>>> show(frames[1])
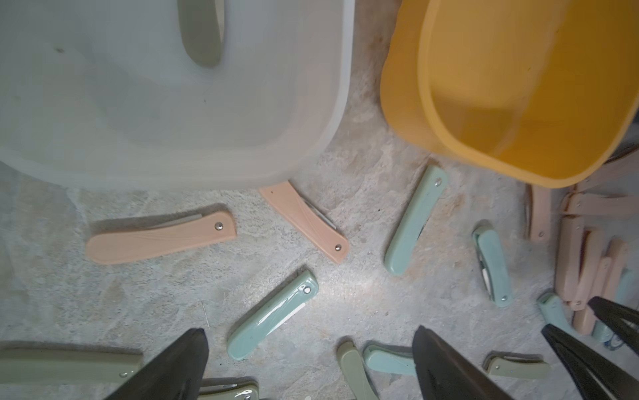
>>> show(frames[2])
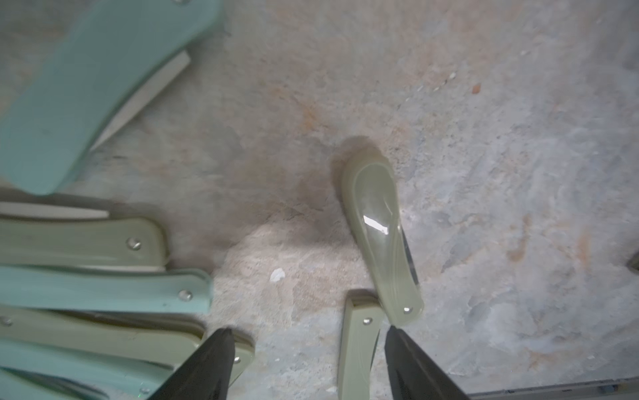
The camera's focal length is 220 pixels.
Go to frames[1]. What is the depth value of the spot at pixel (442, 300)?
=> about 239 mm
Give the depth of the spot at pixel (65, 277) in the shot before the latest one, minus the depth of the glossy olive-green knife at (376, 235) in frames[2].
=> 56 mm
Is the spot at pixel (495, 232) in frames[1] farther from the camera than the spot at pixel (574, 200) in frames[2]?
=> yep
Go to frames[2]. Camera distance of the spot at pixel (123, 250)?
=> about 93 mm
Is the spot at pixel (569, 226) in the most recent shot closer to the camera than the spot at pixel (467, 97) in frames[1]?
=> yep
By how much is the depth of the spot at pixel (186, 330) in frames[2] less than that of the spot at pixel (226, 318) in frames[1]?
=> 76 mm
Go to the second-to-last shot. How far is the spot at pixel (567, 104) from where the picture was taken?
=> about 176 mm
